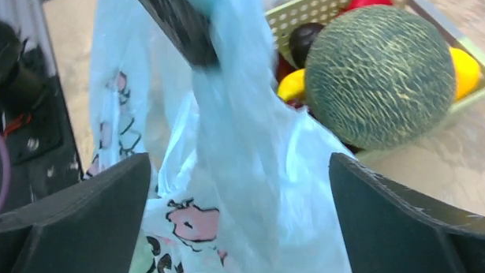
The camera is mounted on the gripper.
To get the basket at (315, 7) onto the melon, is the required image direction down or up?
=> down
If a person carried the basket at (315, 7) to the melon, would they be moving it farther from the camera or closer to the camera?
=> closer
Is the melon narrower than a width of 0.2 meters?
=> yes
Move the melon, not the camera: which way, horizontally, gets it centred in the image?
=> left
